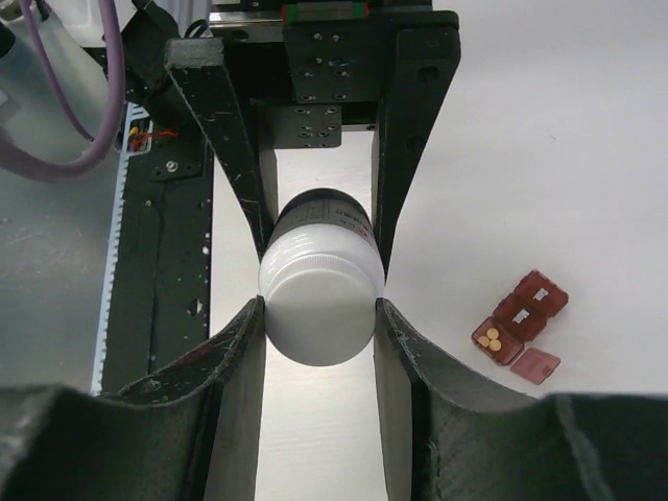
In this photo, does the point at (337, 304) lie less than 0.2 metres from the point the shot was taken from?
Yes
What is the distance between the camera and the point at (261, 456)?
0.379 metres
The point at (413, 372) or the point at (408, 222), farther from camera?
The point at (408, 222)
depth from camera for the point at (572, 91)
0.441 metres
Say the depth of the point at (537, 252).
0.392 metres
